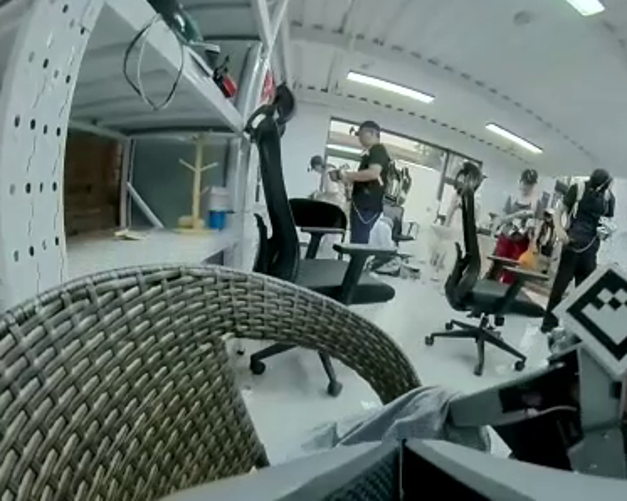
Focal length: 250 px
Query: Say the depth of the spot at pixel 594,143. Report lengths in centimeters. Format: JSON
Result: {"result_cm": 248.2}
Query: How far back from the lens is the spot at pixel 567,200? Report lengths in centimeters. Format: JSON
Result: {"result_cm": 154.1}
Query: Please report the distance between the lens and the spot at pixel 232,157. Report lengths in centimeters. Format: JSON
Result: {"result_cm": 121.3}
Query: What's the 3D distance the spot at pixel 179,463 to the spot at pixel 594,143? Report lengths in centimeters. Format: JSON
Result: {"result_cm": 536.2}
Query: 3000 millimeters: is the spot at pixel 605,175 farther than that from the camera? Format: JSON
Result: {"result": false}
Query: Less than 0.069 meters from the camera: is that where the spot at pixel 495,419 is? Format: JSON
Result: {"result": false}
